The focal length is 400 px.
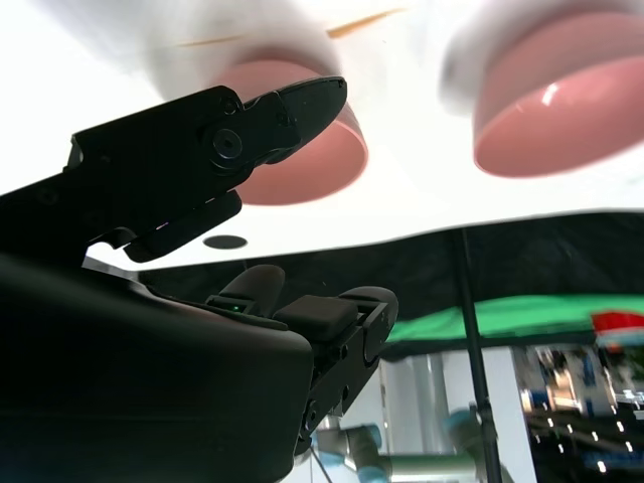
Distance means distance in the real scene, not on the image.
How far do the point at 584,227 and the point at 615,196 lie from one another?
26.6 centimetres

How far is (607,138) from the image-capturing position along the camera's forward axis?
27.7cm

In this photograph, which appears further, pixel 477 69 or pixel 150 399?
pixel 477 69

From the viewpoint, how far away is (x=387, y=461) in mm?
1046

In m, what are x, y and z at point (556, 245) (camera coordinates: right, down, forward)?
(0.440, 0.001, 0.746)

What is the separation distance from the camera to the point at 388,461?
1047mm

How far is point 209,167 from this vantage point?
0.286 feet

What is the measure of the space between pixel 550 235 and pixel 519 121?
0.542m

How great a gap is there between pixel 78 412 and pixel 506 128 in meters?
0.315

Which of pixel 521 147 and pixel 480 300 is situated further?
pixel 480 300

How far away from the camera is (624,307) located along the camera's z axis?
73.2 cm

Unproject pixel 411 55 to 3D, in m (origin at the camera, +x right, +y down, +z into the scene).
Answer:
(0.056, -0.122, 0.254)

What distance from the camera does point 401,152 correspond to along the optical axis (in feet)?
1.202

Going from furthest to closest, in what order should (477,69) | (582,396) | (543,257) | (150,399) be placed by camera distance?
(582,396) → (543,257) → (477,69) → (150,399)

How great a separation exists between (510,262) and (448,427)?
0.713m

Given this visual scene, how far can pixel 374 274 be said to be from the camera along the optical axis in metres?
0.818

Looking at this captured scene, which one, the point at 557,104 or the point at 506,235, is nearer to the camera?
the point at 557,104

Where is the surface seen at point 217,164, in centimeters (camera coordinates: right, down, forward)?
(-2.4, -1.8, 8.8)

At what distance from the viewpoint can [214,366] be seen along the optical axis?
0.217 feet

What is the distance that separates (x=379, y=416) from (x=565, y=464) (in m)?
4.332

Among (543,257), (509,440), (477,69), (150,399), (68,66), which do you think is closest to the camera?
(150,399)

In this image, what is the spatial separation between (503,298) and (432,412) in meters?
0.794

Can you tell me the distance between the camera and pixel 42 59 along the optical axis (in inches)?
9.10
